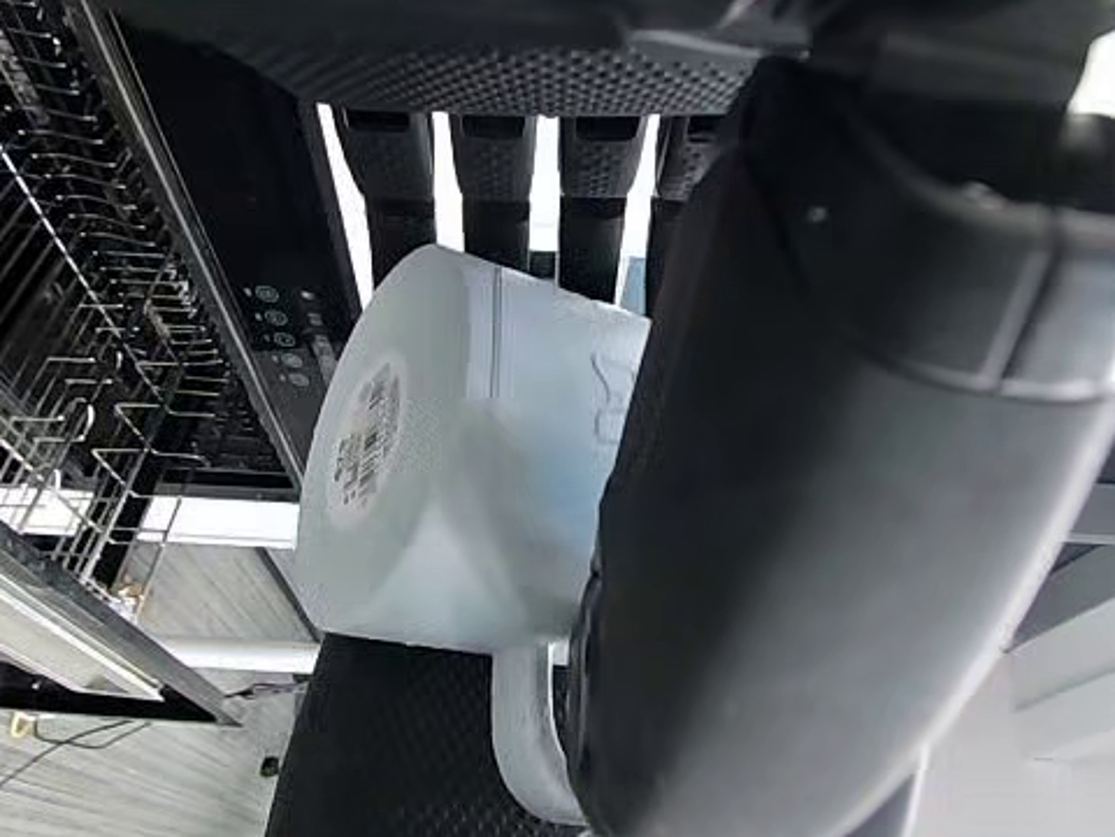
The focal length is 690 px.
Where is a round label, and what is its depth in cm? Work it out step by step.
Position in the image: (358, 470)
Edges: (346, 525), (388, 358)
Span in pixels = √((388 - 346)² + (525 - 358)²) = 172 px
True span ≈ 2.9 cm
Distance = focal length · true span / span in pixels = 690 · 2.9 / 172 = 11.6 cm
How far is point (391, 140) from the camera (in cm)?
12.2
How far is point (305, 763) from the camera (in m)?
0.123
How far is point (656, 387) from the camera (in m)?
0.061
